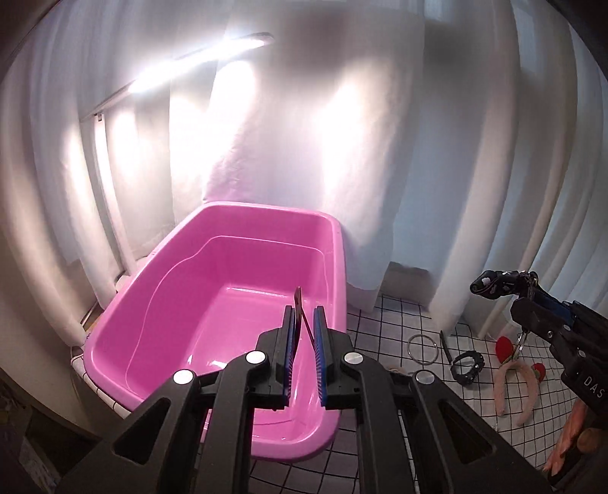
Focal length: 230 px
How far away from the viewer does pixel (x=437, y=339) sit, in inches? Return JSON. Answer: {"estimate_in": 16.0}
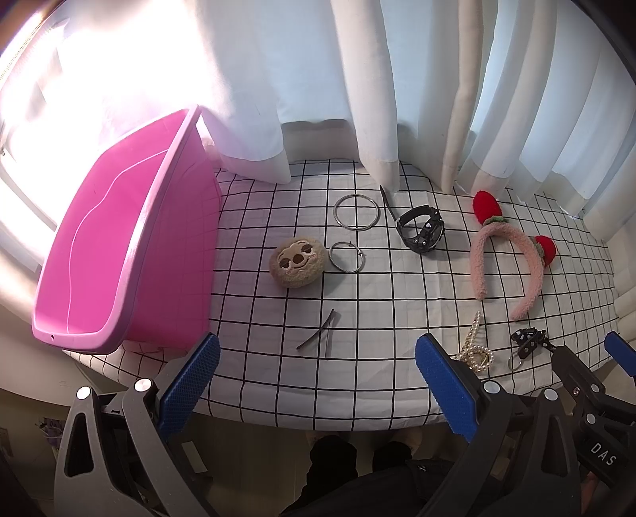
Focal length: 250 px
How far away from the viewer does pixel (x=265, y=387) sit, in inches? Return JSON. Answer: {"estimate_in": 10.8}
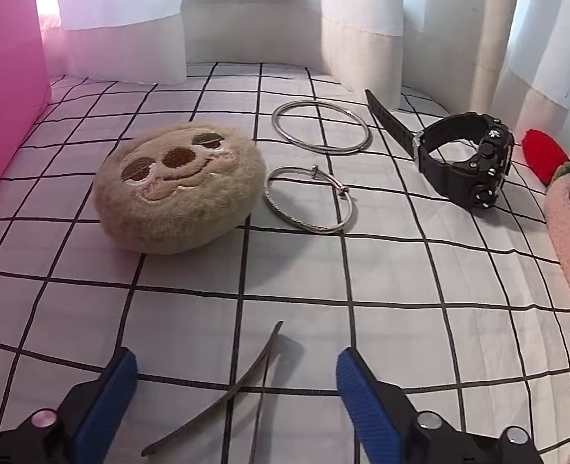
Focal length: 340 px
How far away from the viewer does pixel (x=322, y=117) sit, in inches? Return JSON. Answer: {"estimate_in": 9.8}
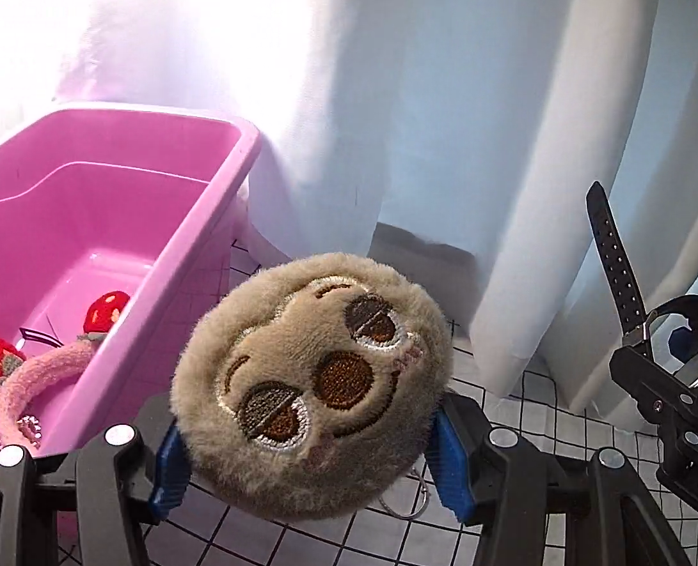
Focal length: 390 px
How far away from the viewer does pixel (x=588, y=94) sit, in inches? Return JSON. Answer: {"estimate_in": 7.6}
